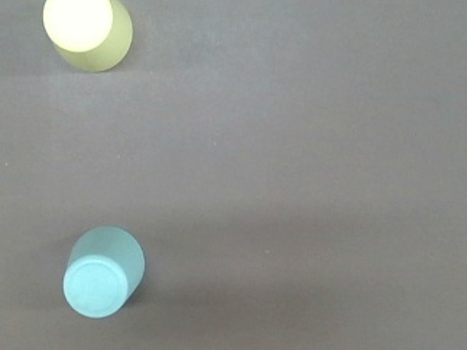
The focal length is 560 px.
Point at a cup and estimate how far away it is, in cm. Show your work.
Position in the image: (103, 274)
Opposite edges: (73, 252), (132, 291)
Size in pixels = √((132 − 73)² + (291 − 252)²) = 71 px
True size ≈ 6.4 cm
Distance from the camera = focal length × true size / size in pixels = 560 × 6.4 / 71 = 50.5 cm
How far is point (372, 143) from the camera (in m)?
0.54
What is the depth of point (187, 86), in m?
0.54
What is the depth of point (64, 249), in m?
0.56
